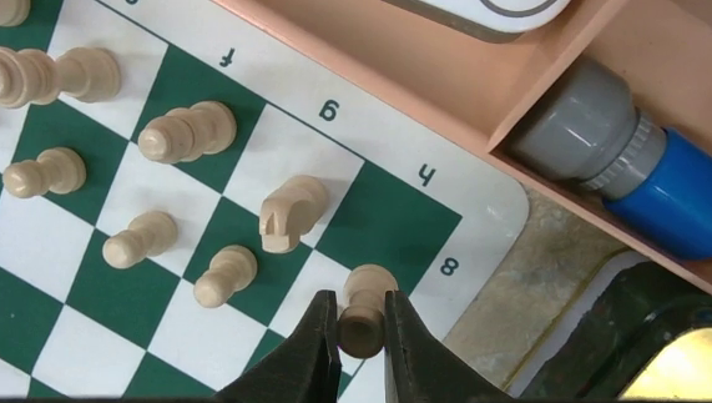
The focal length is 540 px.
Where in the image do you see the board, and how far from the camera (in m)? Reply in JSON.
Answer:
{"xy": [205, 344], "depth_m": 0.205}

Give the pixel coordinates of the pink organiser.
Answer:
(528, 107)

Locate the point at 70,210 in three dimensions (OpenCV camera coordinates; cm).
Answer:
(-10.5, 0.3, 20.0)

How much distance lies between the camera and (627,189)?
0.143 m

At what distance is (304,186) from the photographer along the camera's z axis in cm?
17.5

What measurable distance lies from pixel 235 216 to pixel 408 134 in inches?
2.63

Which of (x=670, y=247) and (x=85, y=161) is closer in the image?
(x=670, y=247)

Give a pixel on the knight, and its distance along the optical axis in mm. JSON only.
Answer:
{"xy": [294, 212], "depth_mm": 155}

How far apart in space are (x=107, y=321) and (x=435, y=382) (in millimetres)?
169

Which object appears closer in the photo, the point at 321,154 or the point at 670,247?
the point at 670,247

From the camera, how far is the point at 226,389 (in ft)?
0.264

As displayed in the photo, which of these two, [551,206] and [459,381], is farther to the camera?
[551,206]

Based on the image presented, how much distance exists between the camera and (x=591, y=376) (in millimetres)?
143

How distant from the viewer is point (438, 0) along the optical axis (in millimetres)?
117

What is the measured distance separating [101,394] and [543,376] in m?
0.174

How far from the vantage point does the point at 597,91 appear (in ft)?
0.445

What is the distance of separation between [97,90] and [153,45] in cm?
2.3

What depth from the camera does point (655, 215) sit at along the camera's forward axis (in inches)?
5.65

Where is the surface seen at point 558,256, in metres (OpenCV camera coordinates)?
(0.068, 0.018, 0.179)

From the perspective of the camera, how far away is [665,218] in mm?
143
